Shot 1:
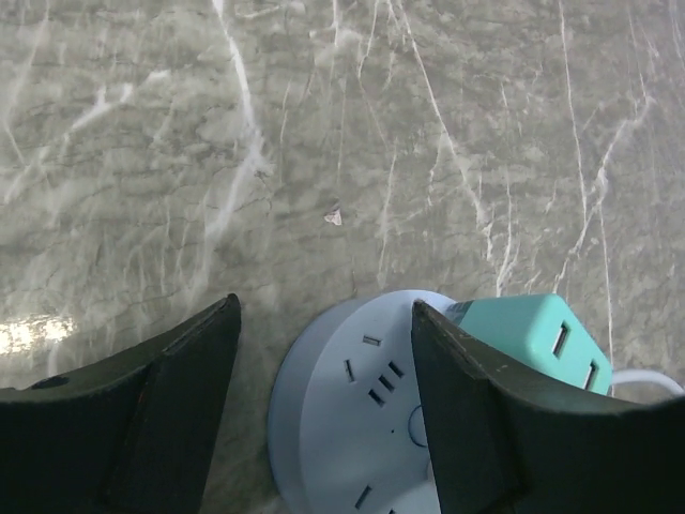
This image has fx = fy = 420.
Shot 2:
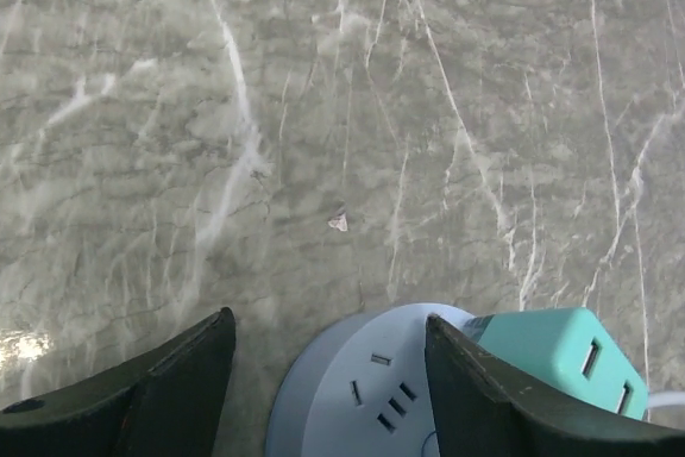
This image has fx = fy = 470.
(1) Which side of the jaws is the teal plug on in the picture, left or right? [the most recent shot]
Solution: Right
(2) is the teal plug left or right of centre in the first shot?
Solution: Right
